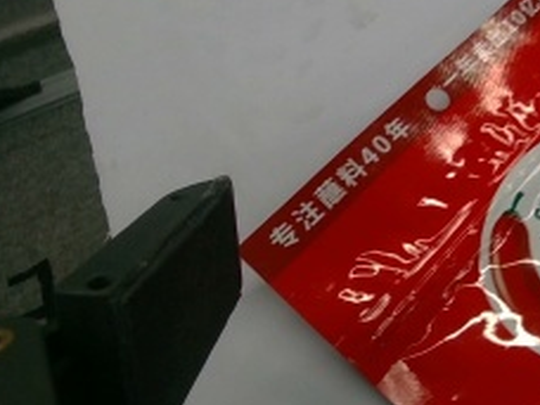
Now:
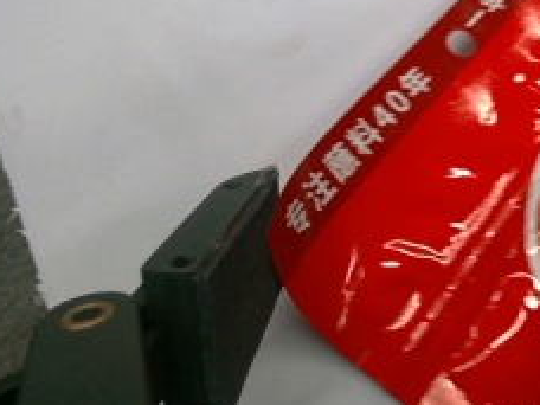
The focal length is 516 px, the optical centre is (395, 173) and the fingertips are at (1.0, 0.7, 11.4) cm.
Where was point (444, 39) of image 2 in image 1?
[423, 95]
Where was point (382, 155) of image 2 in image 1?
[365, 186]
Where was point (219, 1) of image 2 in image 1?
[261, 80]
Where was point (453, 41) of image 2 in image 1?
[431, 97]
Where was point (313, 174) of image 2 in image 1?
[305, 203]
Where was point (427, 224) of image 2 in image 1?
[398, 243]
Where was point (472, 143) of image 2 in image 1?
[441, 179]
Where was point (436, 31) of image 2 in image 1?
[418, 89]
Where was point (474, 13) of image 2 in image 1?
[451, 74]
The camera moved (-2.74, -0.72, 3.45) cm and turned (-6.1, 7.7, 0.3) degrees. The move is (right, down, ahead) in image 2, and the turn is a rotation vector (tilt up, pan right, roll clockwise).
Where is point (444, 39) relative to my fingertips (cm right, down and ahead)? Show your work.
Match in image 1: (423, 95)
Lens distortion: small
Corrected for the turn = (423, 95) rotated by (6.1, -7.7, -0.3) degrees = (353, 37)
Parallax in x = 353 - 444 = -91 px
Pixels from centre = 353 - 395 = -42 px
Depth = (focal length · move right - pixels from centre · move ahead) / parallax = (516 · (-2.74) - (-42) · 3.45) / (-91) = (-1413.84 - (-144.9)) / (-91) = -1268.94 / (-91) = 13.9 cm
Right of the camera = (x - centre x) · depth / focal length = (444 - 395) · 13.9 / 516 = 1.3 cm
Down from the camera = (y - centre y) · depth / focal length = (39 - 173) · 13.9 / 516 = -3.6 cm
Offset = (right, down, depth) - fingertips = (1.3, -3.6, 13.9) - (1.0, 0.7, 11.4) = (0.3, -4.3, 2.5) cm
Between the fingers? no
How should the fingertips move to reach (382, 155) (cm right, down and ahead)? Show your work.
Match in image 1: (365, 186)
Lens distortion: small
Corrected for the turn = (365, 186) rotated by (6.1, -7.7, -0.3) degrees = (294, 131)
Parallax in x = 294 - 382 = -88 px
Pixels from centre = 294 - 395 = -101 px
Depth = (focal length · move right - pixels from centre · move ahead) / parallax = (516 · (-2.74) - (-101) · 3.45) / (-88) = (-1413.84 - (-348.45)) / (-88) = -1065.39 / (-88) = 12.1 cm
Right of the camera = (x - centre x) · depth / focal length = (382 - 395) · 12.1 / 516 = -0.3 cm
Down from the camera = (y - centre y) · depth / focal length = (155 - 173) · 12.1 / 516 = -0.4 cm
Offset = (right, down, depth) - fingertips = (-0.3, -0.4, 12.1) - (1.0, 0.7, 11.4) = (-1.3, -1.1, 0.7) cm
Between the fingers? maybe
